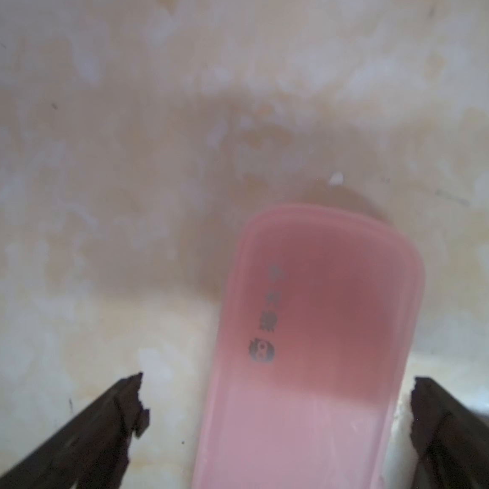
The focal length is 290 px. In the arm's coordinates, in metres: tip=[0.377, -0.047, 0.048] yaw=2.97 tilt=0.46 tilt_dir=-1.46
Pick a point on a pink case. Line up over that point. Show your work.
Pink case: pixel (310, 356)
Going straight down, the gripper lands at: (283, 347)
Offset right in the image ≈ 0.013 m
Offset up in the image ≈ -0.003 m
Image right, in the arm's axes = (cos(yaw), sin(yaw)) = (cos(2.97), sin(2.97)) = (-0.985, 0.171)
Image up, in the arm's axes = (-sin(yaw), cos(yaw)) = (-0.171, -0.985)
Move = offset right * image right + offset up * image up = 0.013 * (-0.985, 0.171) + (-0.003) * (-0.171, -0.985) = (-0.012, 0.005) m
Target = tip + move = (0.377, -0.047) + (-0.012, 0.005) = (0.365, -0.042) m
Distance to move = sqrt((-0.012)^2 + 0.005^2) = 0.013 m
Lined up already (within 0.02 m)? 0.013 < 0.02, so yes
